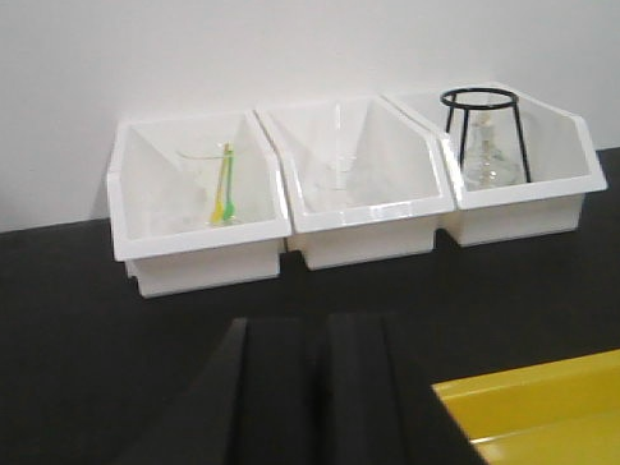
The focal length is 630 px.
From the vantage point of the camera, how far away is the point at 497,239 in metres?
0.644

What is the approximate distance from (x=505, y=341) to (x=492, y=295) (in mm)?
68

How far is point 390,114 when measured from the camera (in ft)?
2.332

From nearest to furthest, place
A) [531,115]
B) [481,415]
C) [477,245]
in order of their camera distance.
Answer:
[481,415], [477,245], [531,115]

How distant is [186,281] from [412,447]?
0.518 metres

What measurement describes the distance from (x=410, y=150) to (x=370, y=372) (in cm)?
57.2

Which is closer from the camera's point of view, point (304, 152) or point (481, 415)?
point (481, 415)

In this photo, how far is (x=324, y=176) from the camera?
30.60 inches

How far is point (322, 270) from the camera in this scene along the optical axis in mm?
612

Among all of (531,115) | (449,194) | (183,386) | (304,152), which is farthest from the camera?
(304,152)

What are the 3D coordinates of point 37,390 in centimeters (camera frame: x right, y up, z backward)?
(-20.1, -11.6, -47.6)

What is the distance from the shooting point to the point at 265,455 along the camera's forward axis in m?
0.082

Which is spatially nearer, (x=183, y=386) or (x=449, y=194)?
(x=183, y=386)

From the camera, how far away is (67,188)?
28.91 inches

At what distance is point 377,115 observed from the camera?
74.5cm

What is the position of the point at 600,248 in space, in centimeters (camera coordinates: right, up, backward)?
(28.5, -1.5, -62.6)

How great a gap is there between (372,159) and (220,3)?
0.250 m

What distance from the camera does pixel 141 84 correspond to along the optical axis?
2.315ft

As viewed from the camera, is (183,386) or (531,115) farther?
(531,115)

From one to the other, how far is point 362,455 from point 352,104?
2.334 ft

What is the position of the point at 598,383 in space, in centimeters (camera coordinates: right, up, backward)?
(18.6, -9.7, -41.4)

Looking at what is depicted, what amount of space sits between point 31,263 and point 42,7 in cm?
26.7

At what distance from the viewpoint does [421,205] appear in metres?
0.589
